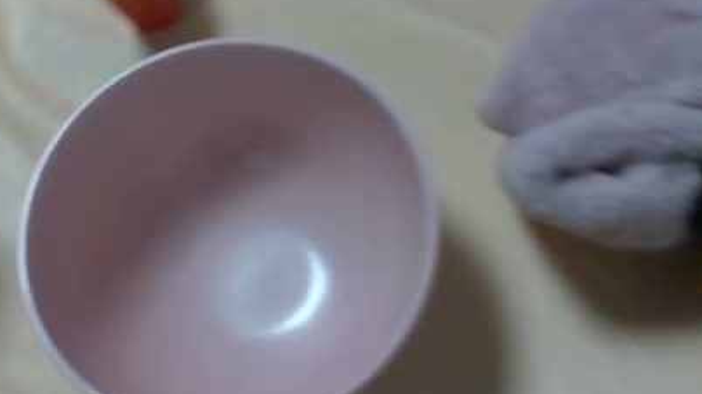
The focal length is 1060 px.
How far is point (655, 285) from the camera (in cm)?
41.2
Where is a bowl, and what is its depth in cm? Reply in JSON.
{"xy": [228, 249], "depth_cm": 43.6}
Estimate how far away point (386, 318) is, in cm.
38.8
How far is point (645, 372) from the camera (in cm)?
40.1
